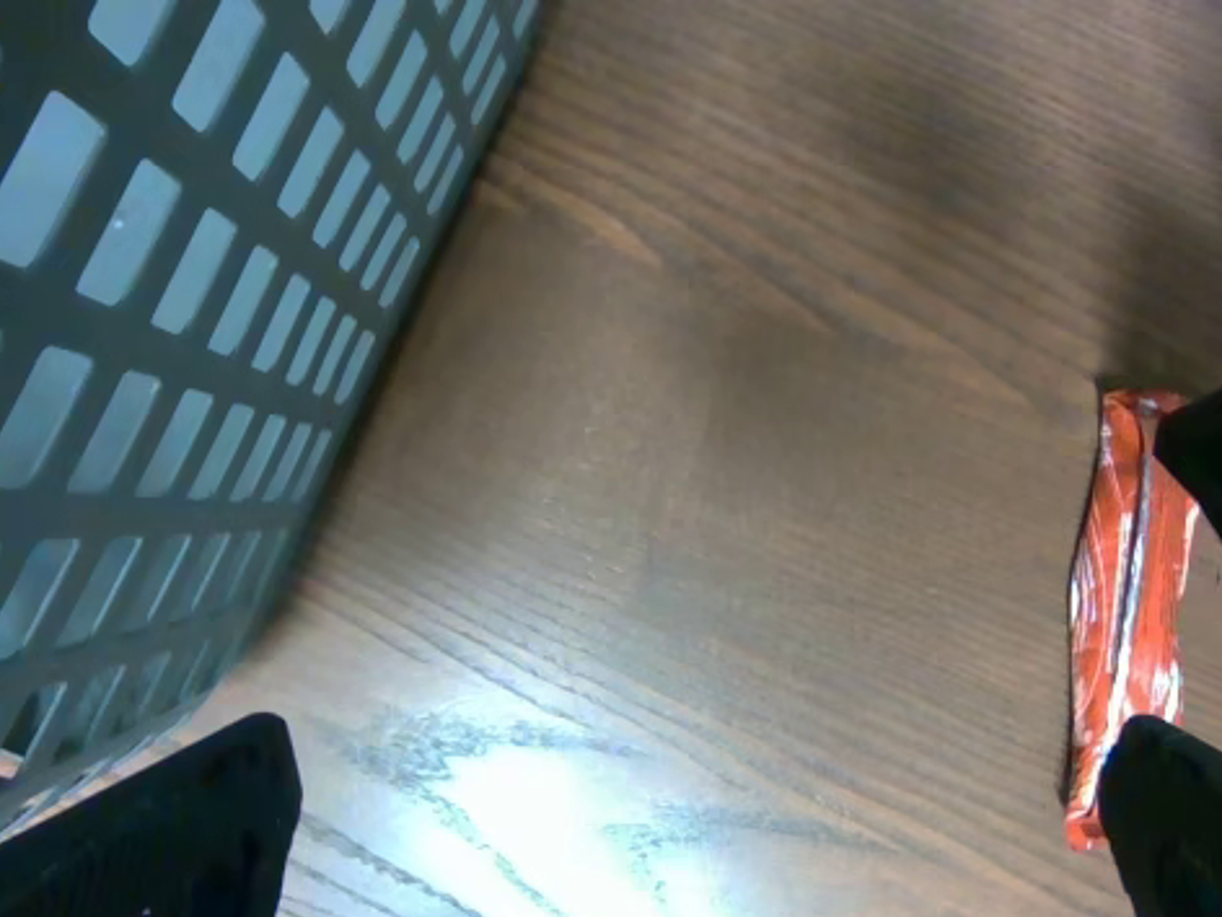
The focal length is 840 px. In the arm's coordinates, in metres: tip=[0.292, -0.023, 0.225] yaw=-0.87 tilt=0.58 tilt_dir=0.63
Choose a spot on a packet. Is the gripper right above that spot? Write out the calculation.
Packet: pixel (1132, 622)
Going straight down, the gripper lands at: (662, 625)
Error right in the image ≈ 0.187 m
Error up in the image ≈ 0.003 m
Image right, in the arm's axes = (cos(yaw), sin(yaw)) = (cos(-0.87), sin(-0.87)) = (0.645, -0.764)
Image up, in the arm's axes = (-sin(yaw), cos(yaw)) = (0.764, 0.645)
Move = error right × image right + error up × image up = 0.187 × (0.645, -0.764) + 0.003 × (0.764, 0.645) = (0.123, -0.141) m
New position = tip + move = (0.292, -0.023) + (0.123, -0.141) = (0.415, -0.164) m
Distance to move = √(0.123² + (-0.141)²) = 0.187 m
Lined up (within 0.02 m)? 0.187 ≥ 0.02, so no
